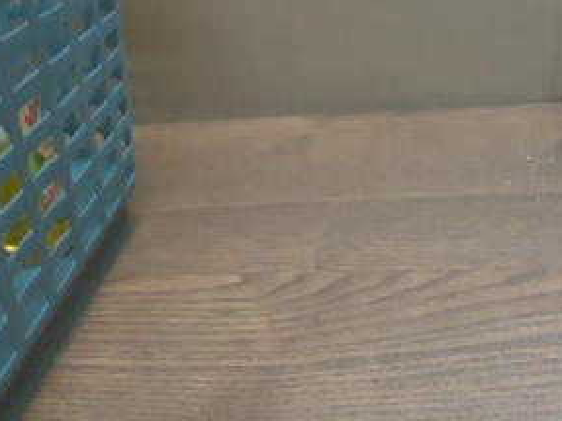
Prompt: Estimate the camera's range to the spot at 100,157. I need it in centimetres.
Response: roughly 38.9 centimetres

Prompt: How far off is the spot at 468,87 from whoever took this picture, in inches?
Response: roughly 23.7 inches

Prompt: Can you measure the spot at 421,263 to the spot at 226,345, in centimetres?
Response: roughly 13.5 centimetres

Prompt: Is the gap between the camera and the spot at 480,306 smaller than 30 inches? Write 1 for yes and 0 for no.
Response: 1

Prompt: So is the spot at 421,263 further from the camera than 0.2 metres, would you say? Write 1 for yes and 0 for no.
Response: 1

